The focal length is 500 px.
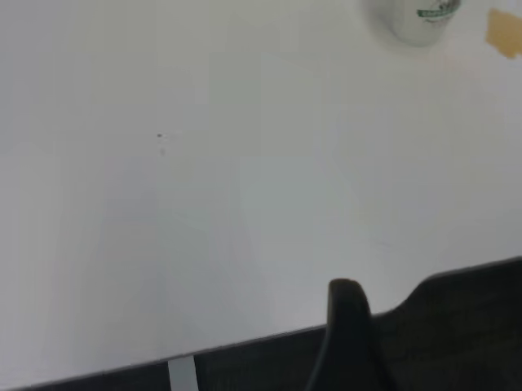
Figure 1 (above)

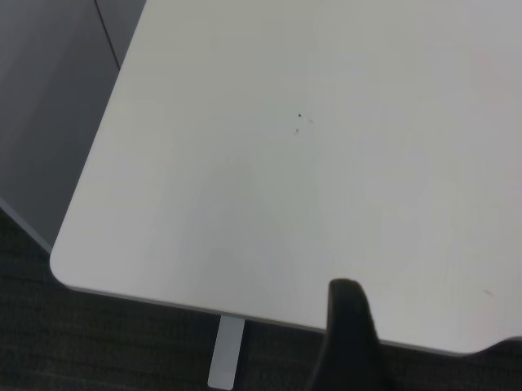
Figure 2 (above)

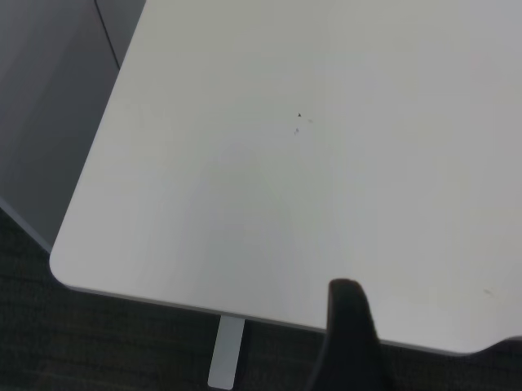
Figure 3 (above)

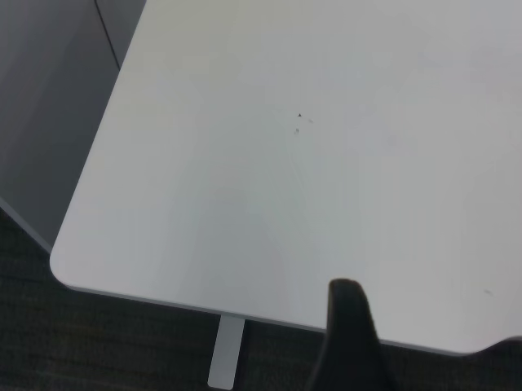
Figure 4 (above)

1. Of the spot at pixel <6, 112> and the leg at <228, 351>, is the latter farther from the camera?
yes
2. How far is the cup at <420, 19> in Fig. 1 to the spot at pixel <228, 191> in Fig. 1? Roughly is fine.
approximately 12 inches
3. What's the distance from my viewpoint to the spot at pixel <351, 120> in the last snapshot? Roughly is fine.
approximately 22 inches
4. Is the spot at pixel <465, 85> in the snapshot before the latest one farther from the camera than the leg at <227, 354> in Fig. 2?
no
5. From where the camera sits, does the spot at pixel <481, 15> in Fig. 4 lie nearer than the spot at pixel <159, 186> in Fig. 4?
no
